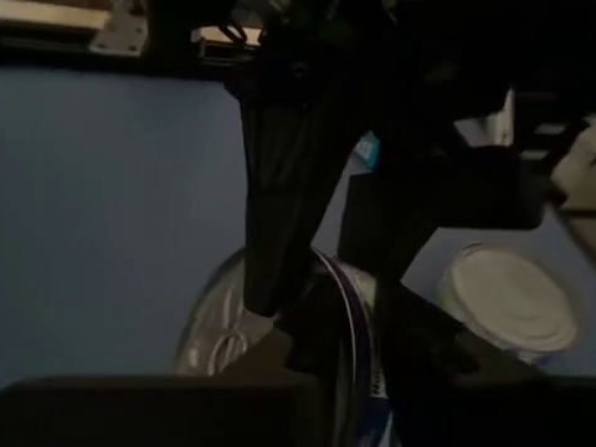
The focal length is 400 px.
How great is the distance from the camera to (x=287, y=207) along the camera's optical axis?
0.403ft

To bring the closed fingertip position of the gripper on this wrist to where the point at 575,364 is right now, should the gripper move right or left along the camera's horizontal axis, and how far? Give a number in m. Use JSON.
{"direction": "right", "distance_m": 0.165}

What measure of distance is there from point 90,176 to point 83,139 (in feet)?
0.175

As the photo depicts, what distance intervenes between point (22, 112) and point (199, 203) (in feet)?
0.630

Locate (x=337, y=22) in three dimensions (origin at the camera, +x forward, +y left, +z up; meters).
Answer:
(0.115, -0.011, 0.058)

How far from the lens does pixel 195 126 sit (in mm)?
390

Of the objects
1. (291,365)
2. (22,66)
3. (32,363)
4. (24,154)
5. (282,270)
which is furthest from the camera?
(22,66)

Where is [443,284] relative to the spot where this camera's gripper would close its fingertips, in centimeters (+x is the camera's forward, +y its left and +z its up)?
(14.1, -7.5, -1.9)

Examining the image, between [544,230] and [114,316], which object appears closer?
[114,316]

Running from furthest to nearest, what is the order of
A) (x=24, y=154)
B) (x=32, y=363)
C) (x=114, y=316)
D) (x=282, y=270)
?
(x=24, y=154) → (x=114, y=316) → (x=32, y=363) → (x=282, y=270)

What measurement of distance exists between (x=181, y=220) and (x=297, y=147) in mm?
196

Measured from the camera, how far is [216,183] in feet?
1.094

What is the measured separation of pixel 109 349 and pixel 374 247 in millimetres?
161

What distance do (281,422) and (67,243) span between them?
0.277 meters

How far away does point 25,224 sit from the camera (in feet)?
0.911

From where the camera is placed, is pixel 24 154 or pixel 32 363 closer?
pixel 32 363

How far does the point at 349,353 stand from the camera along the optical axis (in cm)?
9.3

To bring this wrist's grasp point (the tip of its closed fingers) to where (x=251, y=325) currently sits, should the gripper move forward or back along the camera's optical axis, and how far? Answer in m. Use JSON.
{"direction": "forward", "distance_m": 0.023}

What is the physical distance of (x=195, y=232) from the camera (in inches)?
11.45

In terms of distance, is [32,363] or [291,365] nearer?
[291,365]

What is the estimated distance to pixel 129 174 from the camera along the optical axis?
32.7 cm

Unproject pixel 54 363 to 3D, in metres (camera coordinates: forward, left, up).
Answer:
(0.214, 0.125, -0.072)

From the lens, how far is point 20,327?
226 mm

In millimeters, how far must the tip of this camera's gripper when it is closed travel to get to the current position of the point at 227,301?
50

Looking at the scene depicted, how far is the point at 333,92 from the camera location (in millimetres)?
120

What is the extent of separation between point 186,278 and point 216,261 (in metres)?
0.023

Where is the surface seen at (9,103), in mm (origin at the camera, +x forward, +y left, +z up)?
(374, 256, 107)
